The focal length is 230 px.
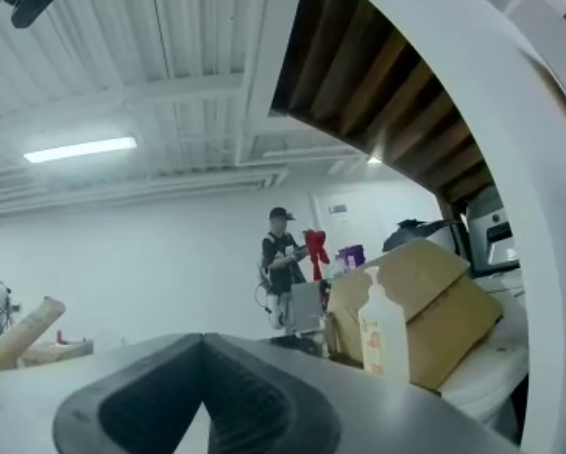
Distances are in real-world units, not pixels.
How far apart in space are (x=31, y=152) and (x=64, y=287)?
198.7 cm

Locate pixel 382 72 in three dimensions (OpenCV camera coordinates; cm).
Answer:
(81.0, -112.0, 161.7)

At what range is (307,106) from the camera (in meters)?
2.25

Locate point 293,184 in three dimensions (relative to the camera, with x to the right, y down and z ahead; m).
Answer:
(0.179, -0.643, 3.676)

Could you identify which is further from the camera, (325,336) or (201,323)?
(201,323)

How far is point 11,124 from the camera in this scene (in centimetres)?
113.7

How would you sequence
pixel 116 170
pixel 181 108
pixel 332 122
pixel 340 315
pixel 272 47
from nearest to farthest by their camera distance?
pixel 340 315, pixel 272 47, pixel 181 108, pixel 332 122, pixel 116 170

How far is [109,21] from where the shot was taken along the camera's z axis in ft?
3.28

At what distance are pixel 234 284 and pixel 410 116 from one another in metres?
2.65

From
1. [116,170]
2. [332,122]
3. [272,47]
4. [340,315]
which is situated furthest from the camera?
[116,170]

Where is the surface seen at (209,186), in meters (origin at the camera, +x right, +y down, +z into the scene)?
(-1.001, -0.572, 3.138)

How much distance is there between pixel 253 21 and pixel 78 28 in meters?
1.27

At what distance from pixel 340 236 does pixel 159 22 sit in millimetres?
3343

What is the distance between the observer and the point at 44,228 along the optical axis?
2.37 metres

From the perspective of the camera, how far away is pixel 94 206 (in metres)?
2.73

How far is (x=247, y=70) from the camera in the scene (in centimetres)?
163.8

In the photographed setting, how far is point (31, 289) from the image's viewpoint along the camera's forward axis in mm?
2079

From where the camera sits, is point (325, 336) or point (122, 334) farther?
point (122, 334)

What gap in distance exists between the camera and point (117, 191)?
250.9 cm

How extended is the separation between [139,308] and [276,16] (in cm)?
333.8

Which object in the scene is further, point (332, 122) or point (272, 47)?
point (332, 122)

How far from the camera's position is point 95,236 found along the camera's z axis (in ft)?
8.63

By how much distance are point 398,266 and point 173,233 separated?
9.263 feet
